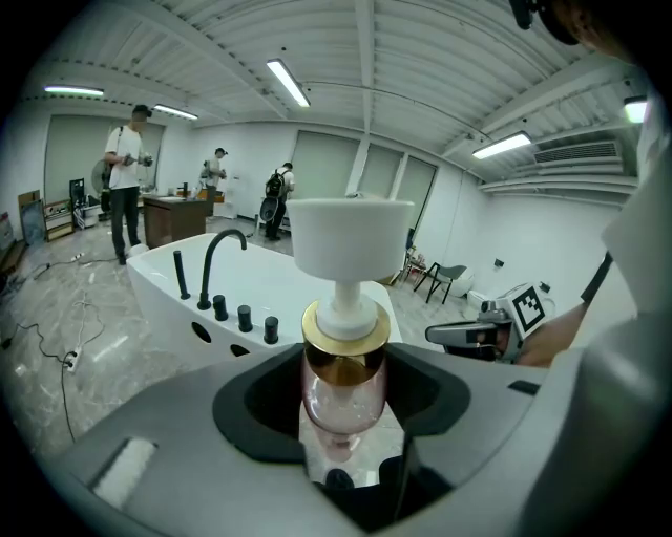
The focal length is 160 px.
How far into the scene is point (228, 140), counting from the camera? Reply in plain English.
Measured from the camera, point (228, 140) is 323 cm away.
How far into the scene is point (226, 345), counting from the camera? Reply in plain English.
Measured from the camera, point (226, 345) is 49 cm away.
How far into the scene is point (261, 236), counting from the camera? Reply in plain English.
Measured from the camera, point (261, 236) is 313 cm away.
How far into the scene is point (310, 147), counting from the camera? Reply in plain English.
Measured from the camera, point (310, 147) is 338 cm away.
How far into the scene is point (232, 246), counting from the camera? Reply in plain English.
Measured from the camera, point (232, 246) is 104 cm away.
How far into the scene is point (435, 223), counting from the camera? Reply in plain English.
Measured from the camera, point (435, 223) is 340 cm away.
